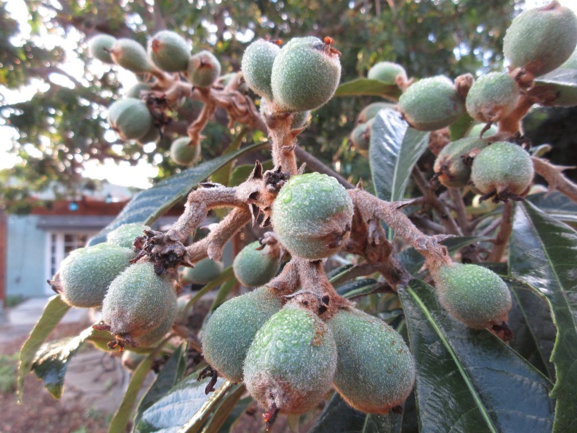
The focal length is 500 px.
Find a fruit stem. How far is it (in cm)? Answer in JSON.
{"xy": [404, 228], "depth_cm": 17.8}
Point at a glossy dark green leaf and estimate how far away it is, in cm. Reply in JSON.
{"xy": [168, 193], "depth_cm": 24.8}
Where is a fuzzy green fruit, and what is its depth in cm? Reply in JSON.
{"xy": [290, 361], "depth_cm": 14.0}
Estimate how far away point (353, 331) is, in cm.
15.5
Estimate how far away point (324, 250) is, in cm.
15.0
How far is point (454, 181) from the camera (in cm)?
23.8
